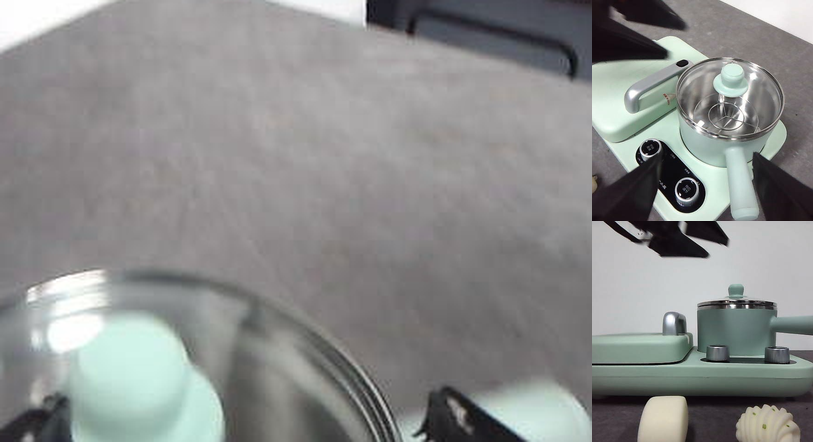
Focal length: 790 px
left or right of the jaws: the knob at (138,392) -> I'm going with left.
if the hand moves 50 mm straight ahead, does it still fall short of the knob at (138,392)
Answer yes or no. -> yes
